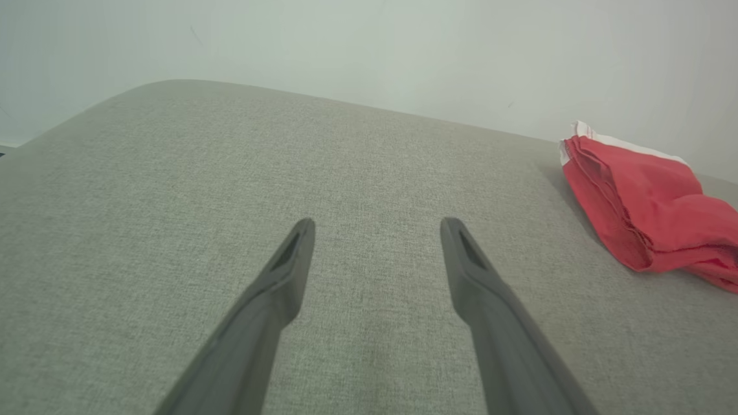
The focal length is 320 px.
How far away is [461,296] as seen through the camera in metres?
0.083

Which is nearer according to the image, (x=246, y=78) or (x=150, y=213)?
(x=150, y=213)

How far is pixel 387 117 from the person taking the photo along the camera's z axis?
0.408 metres

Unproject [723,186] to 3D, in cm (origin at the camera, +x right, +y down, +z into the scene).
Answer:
(53.5, -3.2, 43.8)

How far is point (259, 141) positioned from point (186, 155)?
0.063 metres

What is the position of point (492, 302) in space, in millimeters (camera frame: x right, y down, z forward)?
(29, 22, 72)

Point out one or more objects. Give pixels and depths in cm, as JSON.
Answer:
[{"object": "folded red shorts", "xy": [652, 213], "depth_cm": 23.2}]

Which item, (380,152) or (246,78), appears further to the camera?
(246,78)

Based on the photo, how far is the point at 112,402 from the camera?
5.28 inches

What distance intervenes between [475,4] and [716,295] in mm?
508

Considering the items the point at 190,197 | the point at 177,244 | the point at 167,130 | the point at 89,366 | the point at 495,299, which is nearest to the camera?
the point at 495,299

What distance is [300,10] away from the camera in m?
0.534

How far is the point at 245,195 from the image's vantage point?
9.39 inches

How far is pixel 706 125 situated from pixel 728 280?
0.596m

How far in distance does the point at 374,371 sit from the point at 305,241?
99 mm

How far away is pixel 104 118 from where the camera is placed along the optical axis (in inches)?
12.54

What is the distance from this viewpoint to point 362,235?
0.221m

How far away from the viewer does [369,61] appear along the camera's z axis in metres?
0.574
